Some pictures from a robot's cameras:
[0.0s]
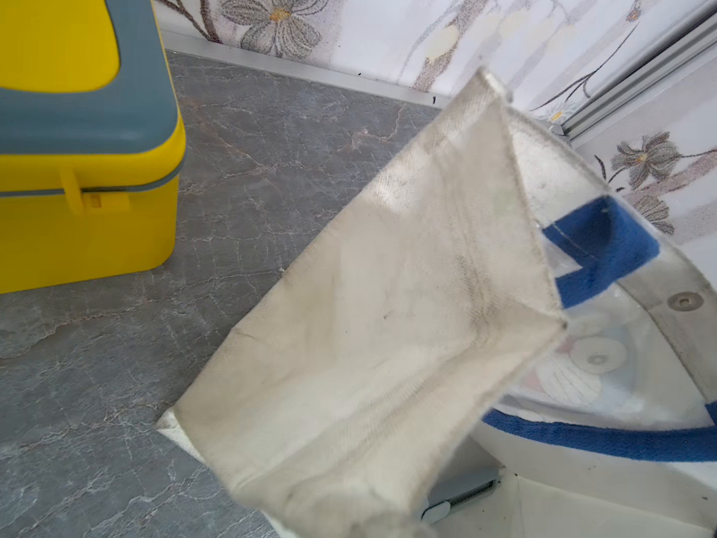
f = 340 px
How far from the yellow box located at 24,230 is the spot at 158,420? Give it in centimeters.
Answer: about 12.8cm
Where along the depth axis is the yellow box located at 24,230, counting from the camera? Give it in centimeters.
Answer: about 15.9cm
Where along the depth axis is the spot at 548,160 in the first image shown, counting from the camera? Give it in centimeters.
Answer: about 10.9cm
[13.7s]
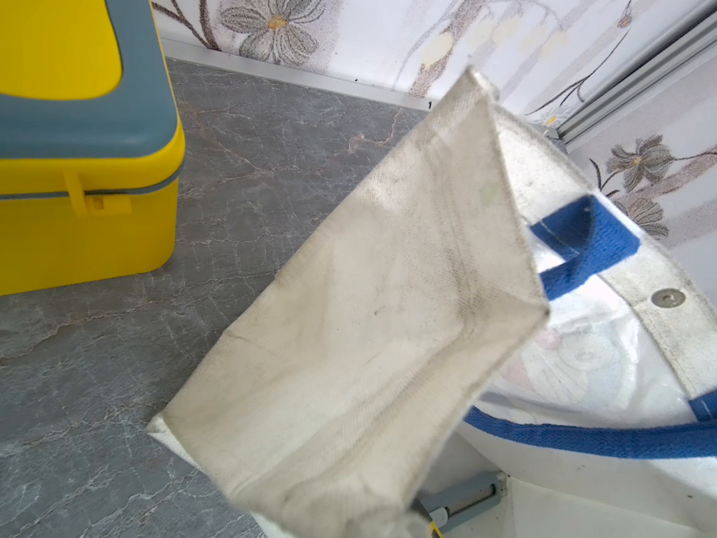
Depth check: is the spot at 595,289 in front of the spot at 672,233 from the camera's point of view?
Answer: yes
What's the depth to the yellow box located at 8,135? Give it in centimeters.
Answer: about 12.5cm
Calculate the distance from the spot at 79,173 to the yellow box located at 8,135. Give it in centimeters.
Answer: about 2.1cm
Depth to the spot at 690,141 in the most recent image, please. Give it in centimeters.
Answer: about 53.4cm
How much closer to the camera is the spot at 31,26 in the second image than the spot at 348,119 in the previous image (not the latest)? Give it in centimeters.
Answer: 22.1cm
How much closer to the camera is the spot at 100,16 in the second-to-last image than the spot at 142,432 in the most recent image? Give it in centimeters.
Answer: 8.4cm
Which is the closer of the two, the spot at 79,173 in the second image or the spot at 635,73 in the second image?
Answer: the spot at 79,173 in the second image
